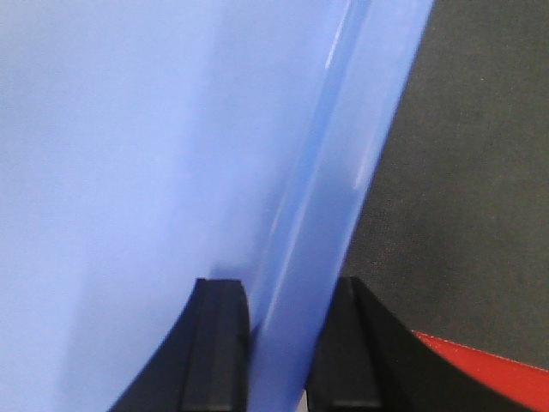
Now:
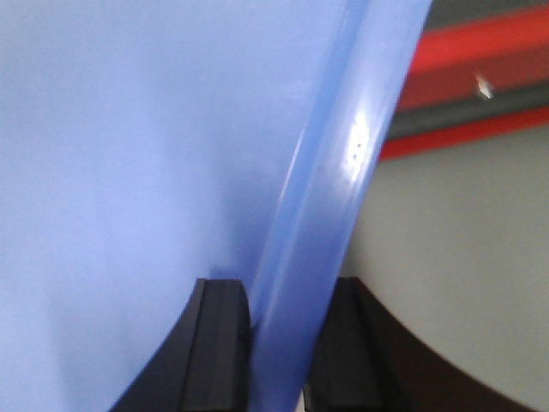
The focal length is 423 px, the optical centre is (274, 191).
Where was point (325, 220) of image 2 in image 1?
[326, 225]
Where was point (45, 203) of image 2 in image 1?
[44, 208]
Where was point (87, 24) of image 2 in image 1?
[87, 26]
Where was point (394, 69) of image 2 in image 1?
[396, 72]
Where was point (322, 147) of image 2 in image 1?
[323, 151]
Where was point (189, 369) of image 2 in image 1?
on the gripper
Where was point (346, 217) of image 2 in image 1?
[347, 222]
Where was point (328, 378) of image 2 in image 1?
on the gripper
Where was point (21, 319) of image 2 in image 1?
[19, 325]
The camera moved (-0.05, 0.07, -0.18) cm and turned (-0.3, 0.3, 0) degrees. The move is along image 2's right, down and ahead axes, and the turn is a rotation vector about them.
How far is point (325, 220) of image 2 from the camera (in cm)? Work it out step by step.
Match in image 1: (326, 225)
Lens distortion: small
With the camera's turn undone = (326, 225) rotated by (0.3, -0.3, 0) degrees = (324, 223)
Parallax in y = 223 − 220 = 3 px, too small to triangulate
Estimated depth ≈ 10.6 cm
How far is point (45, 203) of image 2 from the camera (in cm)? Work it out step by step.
Match in image 1: (44, 208)
Lens distortion: small
With the camera's turn undone = (44, 208) rotated by (0.3, -0.3, 0) degrees = (41, 206)
Parallax in x = 41 − 45 = -4 px, too small to triangulate
Estimated depth ≈ 13.6 cm
